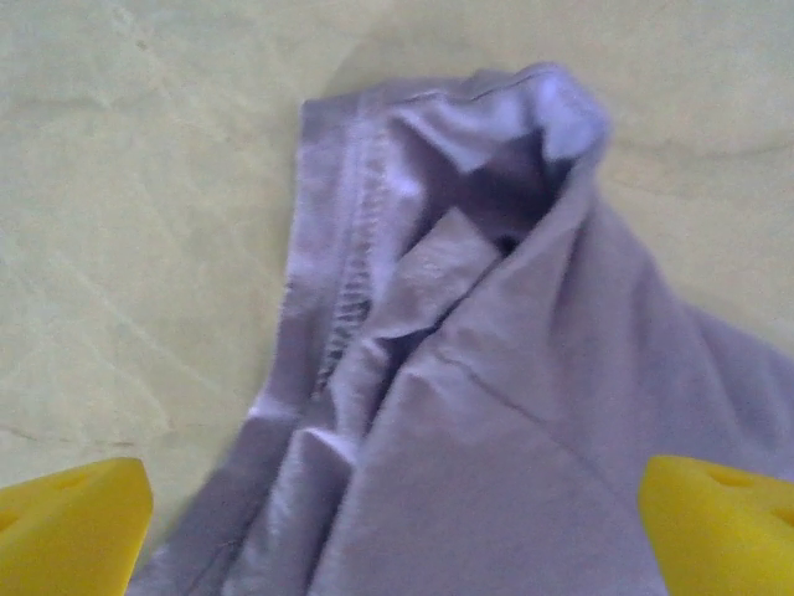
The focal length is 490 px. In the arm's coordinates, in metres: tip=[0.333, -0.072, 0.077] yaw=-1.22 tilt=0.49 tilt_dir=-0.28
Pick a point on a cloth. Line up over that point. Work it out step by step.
Cloth: pixel (489, 354)
Going straight down, the gripper lands at: (346, 420)
Offset right in the image ≈ 0.040 m
Offset up in the image ≈ 0.016 m
Image right, in the arm's axes = (cos(yaw), sin(yaw)) = (cos(-1.22), sin(-1.22)) = (0.344, -0.939)
Image up, in the arm's axes = (-sin(yaw), cos(yaw)) = (0.939, 0.344)
Move = offset right × image right + offset up × image up = 0.040 × (0.344, -0.939) + 0.016 × (0.939, 0.344) = (0.029, -0.032) m
Target = tip + move = (0.333, -0.072) + (0.029, -0.032) = (0.362, -0.104) m
Length of the move = √(0.029² + (-0.032)²) = 0.043 m
Already lined up (within 0.02 m)? 0.043 ≥ 0.02, so no
